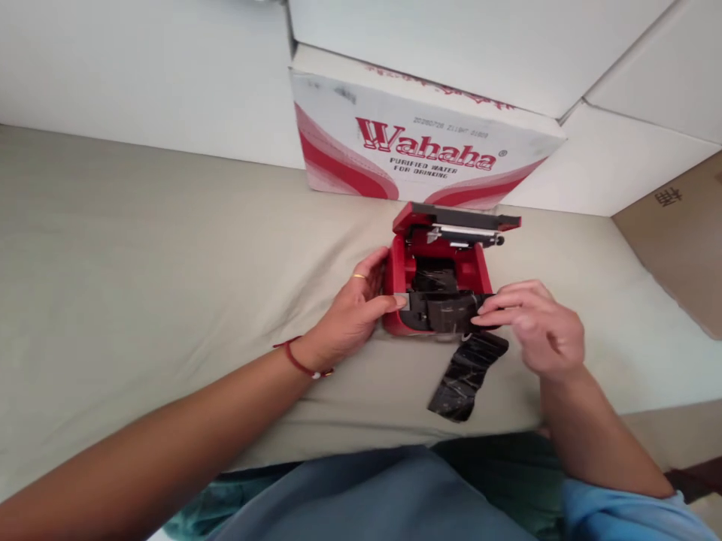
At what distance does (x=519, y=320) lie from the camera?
158 millimetres

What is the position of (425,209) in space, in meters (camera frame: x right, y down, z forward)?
(0.058, -0.073, 0.209)

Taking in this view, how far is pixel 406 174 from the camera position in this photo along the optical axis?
35.4 cm

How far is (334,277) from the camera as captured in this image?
1.116 feet

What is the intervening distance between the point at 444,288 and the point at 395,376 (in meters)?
0.151

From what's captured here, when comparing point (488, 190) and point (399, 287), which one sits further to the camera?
point (488, 190)

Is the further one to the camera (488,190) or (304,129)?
(488,190)

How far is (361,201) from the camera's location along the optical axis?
412 mm

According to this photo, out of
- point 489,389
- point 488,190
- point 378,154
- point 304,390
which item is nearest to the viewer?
point 304,390

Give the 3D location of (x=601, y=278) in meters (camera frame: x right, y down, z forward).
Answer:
(0.481, 0.022, 0.380)

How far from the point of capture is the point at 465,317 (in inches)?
8.76

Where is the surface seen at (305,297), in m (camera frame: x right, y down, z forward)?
(-0.066, 0.045, 0.323)

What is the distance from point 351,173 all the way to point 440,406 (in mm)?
428

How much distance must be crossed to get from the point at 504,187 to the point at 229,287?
1.470 feet

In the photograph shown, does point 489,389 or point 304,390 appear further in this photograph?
point 489,389

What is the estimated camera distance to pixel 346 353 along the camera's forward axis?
25.8 cm

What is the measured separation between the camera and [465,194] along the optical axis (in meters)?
0.398

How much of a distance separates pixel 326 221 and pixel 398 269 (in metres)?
0.183

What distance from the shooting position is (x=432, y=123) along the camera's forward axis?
0.876ft

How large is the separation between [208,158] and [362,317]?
456 millimetres

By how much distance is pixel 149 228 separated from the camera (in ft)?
1.304

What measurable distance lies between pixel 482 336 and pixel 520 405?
129 millimetres

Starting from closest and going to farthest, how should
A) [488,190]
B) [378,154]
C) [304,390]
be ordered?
[304,390] < [378,154] < [488,190]
